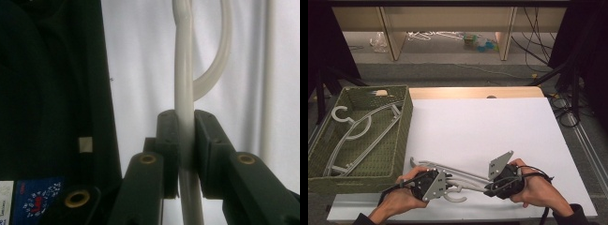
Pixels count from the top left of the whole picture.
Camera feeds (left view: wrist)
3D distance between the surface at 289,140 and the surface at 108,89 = 166 millimetres
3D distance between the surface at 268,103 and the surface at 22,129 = 249 millimetres
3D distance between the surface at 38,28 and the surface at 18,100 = 107 millimetres
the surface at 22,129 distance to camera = 230 millimetres
